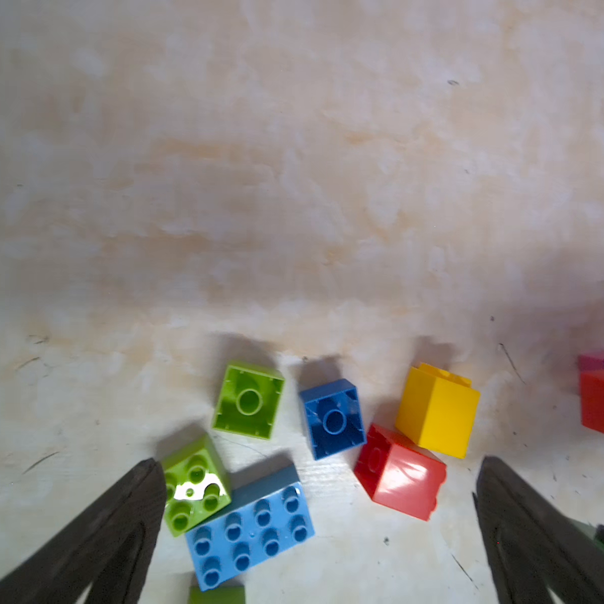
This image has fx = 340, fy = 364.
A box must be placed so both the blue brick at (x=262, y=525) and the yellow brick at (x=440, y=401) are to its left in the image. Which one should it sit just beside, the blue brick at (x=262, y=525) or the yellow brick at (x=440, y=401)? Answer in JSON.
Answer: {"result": "the yellow brick"}
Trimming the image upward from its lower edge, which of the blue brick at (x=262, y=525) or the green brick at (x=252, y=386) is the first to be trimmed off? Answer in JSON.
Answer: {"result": "the blue brick"}
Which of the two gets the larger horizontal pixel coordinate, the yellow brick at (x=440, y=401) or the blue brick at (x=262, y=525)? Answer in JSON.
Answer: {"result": "the yellow brick"}
